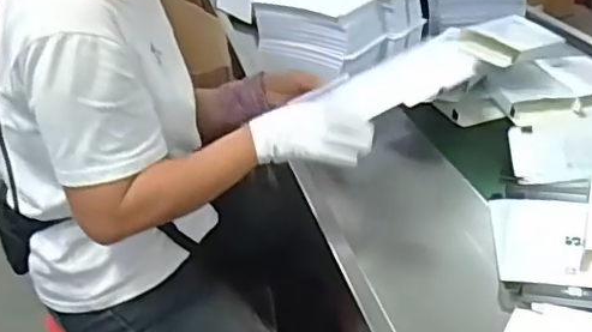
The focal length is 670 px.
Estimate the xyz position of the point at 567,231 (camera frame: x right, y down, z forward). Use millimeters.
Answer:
(340, 83, 817)

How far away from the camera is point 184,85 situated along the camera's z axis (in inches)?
41.94

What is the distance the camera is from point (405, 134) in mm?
1219

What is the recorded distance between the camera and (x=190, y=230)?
1040 mm

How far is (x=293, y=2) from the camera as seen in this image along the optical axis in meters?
1.282

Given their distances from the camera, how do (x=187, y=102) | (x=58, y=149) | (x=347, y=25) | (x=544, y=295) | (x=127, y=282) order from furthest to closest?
(x=347, y=25), (x=187, y=102), (x=127, y=282), (x=58, y=149), (x=544, y=295)

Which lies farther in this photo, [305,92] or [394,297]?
[305,92]

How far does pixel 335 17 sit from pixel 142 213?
0.511 meters

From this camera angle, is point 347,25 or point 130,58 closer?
point 130,58

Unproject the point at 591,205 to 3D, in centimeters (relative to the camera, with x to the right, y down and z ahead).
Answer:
(38.3, 5.1, 84.3)

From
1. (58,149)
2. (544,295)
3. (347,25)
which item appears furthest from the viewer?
(347,25)

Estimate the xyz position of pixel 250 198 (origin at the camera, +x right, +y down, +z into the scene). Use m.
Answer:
(-0.073, 0.053, 1.113)

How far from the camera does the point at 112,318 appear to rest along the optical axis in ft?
3.219

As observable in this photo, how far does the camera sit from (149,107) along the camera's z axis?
889 millimetres

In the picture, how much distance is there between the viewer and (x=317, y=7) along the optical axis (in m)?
1.242

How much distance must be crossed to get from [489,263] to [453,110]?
418 mm

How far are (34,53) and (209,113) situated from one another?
1.206 feet

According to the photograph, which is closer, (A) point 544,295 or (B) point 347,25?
(A) point 544,295

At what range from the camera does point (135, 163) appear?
2.846 ft

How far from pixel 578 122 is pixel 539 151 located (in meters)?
0.106

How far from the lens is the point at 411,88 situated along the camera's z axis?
998 millimetres

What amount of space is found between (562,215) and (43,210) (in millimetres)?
684

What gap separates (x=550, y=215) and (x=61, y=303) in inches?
27.36
